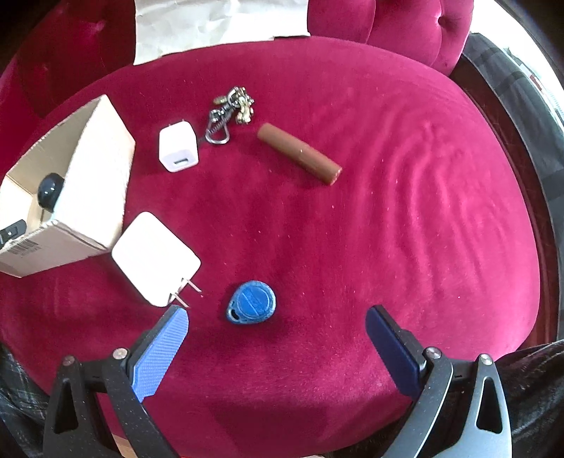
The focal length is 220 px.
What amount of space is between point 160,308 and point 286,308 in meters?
0.091

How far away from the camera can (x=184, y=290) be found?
138 mm

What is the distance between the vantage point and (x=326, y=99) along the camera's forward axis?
0.614 ft

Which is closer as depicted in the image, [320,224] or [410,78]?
[320,224]

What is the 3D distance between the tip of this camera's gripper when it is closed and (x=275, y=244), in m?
0.038

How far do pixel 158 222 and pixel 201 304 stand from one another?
63 millimetres

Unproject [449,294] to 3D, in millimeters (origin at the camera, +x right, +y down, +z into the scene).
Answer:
(152, 49, 143)

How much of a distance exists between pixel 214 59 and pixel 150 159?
179 millimetres

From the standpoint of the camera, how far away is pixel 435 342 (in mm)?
131

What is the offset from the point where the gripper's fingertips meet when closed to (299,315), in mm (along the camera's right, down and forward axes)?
(12, 15, 9)

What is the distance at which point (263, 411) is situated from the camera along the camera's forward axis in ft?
0.389

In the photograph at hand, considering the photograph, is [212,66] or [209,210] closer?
[209,210]

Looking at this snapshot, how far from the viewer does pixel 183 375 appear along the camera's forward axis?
12.1 centimetres

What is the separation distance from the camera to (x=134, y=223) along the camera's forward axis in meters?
0.121

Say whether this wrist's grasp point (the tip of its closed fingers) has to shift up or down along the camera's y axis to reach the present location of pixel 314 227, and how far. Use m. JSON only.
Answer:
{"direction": "up", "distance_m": 0.045}

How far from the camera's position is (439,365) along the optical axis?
5.2 cm

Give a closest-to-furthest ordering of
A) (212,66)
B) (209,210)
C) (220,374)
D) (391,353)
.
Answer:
(391,353) → (220,374) → (209,210) → (212,66)

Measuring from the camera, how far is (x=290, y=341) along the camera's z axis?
0.134 m

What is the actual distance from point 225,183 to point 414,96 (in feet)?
0.904

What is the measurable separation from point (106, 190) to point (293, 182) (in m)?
0.146

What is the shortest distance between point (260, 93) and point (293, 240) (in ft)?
0.528

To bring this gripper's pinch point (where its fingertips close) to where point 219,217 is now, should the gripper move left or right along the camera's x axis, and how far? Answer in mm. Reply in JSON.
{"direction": "left", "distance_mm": 45}

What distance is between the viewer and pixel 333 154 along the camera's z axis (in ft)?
0.554

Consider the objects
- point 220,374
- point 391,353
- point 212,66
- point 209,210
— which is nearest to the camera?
point 391,353

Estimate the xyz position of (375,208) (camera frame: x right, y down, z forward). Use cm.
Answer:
(7.7, -2.4, 15.8)

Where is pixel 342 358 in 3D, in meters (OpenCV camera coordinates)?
(0.045, 0.085, 0.131)
